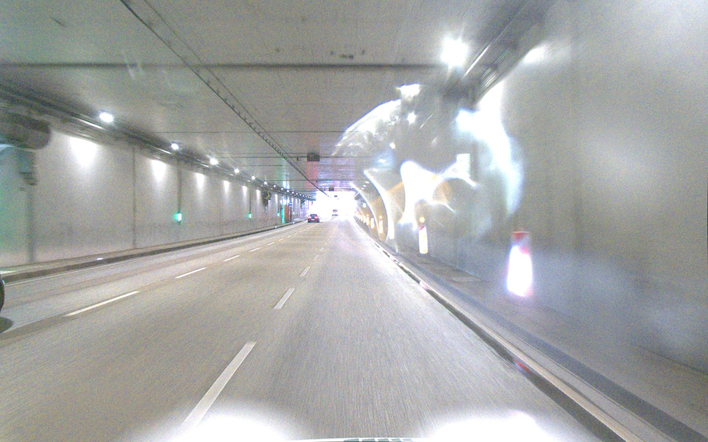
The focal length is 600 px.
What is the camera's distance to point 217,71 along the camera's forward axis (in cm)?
1527

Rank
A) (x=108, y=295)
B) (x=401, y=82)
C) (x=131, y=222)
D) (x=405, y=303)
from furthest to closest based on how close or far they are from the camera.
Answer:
(x=131, y=222) → (x=401, y=82) → (x=108, y=295) → (x=405, y=303)

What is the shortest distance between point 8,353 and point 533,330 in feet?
20.9

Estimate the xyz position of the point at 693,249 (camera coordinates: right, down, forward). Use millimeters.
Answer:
(3226, 298, 5750)

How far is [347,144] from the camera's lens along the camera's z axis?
30.9m

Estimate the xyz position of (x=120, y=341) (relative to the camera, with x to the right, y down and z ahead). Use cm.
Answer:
(-303, 150, 753)

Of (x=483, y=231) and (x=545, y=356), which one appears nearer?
(x=545, y=356)

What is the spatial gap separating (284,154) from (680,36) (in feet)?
102

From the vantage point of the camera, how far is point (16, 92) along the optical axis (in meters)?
16.3

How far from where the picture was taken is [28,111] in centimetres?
1729

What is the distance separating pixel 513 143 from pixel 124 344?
26.3 ft

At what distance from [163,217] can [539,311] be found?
2461cm

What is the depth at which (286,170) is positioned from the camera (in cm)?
4884

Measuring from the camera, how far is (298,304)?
10.9 m

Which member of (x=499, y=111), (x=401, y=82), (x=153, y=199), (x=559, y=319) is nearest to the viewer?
(x=559, y=319)

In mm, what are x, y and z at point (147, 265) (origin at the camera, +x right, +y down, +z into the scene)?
(-7031, 1503, 19748)

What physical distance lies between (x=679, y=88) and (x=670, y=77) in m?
0.23

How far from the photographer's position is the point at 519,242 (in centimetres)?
1016

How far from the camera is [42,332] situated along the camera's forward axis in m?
7.98

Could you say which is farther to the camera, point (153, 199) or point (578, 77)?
point (153, 199)

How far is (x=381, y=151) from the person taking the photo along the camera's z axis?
1354 inches

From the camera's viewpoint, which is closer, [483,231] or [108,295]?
[108,295]

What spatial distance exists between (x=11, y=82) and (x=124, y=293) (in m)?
7.70
